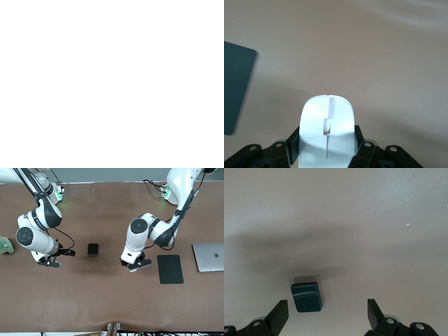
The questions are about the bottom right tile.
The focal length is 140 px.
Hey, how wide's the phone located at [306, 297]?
0.073 meters.
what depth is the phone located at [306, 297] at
0.361 meters.
